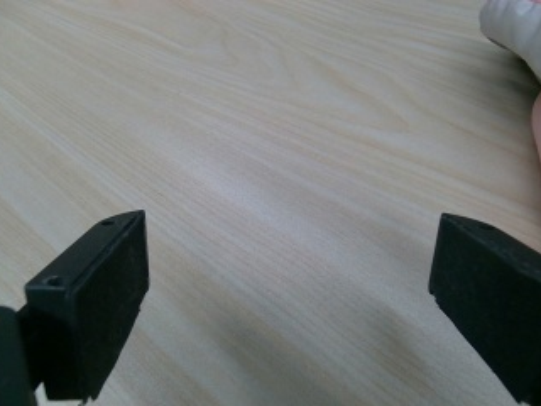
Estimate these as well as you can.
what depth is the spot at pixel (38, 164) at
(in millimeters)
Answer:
Its depth is about 165mm.
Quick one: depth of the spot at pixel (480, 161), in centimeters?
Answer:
Estimated at 15.2cm.
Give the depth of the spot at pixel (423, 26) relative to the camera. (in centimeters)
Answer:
Approximately 20.3cm.
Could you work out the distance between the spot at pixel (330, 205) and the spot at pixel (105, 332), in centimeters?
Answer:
roughly 9.7cm
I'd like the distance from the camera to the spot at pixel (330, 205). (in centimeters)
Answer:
About 14.5cm from the camera.
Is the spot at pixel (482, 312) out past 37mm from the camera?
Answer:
yep
